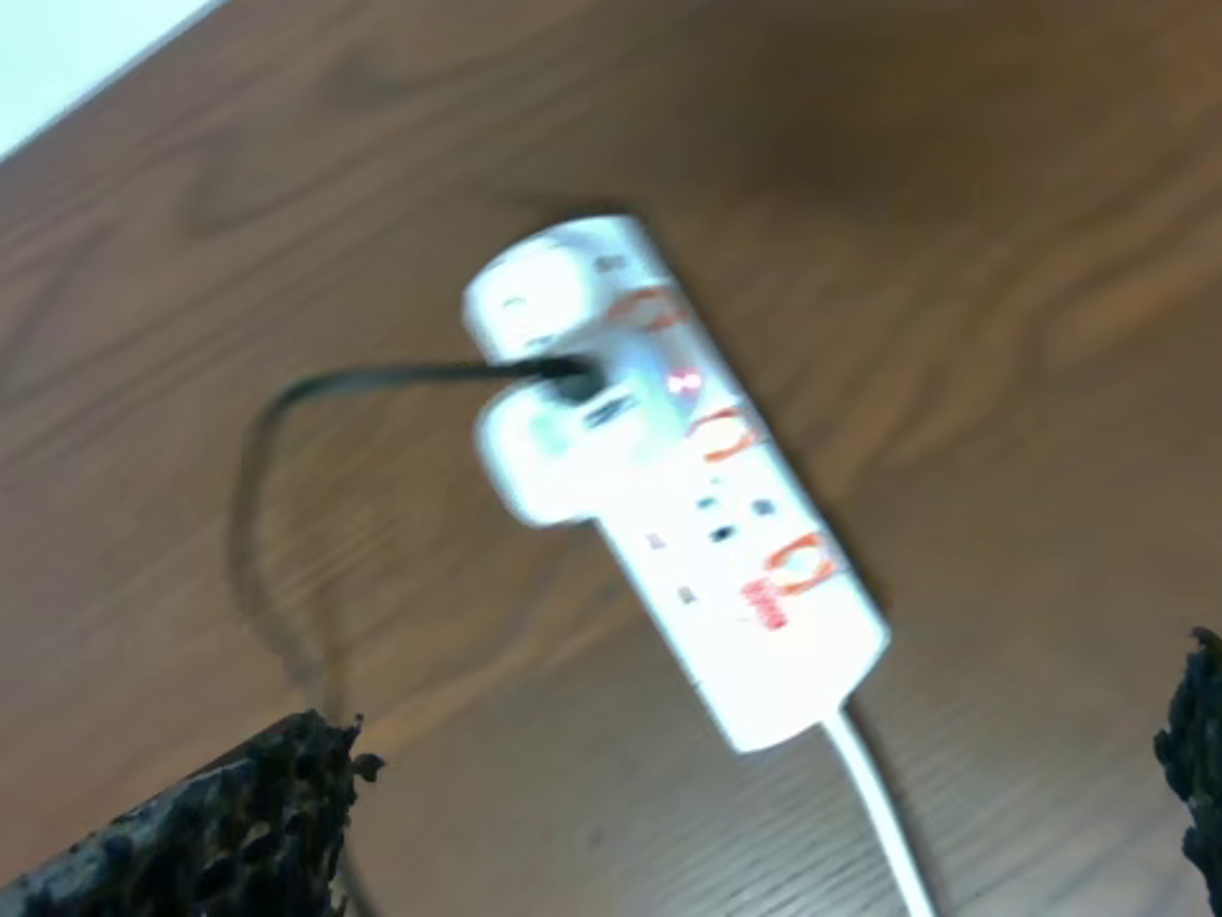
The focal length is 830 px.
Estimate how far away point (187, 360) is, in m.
0.368
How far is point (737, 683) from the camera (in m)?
0.285
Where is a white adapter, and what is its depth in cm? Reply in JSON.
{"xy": [647, 459], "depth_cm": 27.3}
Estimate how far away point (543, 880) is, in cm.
31.6
